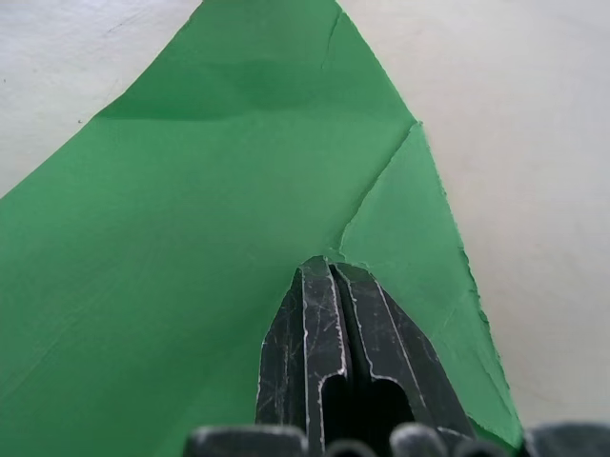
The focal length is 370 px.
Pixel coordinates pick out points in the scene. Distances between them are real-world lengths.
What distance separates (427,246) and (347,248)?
0.023 meters

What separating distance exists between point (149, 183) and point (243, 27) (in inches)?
2.60

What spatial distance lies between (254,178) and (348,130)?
0.035 meters

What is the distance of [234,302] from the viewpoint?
0.101 meters

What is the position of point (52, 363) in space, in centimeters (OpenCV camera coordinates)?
(-6.4, 3.5, 9.4)

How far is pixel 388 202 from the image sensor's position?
0.368ft

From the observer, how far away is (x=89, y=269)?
4.10 inches

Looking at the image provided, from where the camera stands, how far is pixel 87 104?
14.3 centimetres

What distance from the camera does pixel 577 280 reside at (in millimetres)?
110

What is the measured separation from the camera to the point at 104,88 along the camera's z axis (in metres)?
0.146

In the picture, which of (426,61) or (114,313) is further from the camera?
(426,61)

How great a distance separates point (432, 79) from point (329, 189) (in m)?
0.065

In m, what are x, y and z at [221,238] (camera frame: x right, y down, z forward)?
(-0.025, 0.004, 0.110)

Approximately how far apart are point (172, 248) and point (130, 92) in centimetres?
6.4

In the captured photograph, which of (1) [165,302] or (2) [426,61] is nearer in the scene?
(1) [165,302]

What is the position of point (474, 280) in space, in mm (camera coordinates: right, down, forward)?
(47, 15, 105)

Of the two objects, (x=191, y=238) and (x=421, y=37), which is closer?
(x=191, y=238)

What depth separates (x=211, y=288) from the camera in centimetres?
10.3

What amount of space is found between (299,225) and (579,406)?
3.43 inches

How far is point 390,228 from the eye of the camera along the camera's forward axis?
4.29 inches

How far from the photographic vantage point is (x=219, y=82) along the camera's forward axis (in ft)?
0.425
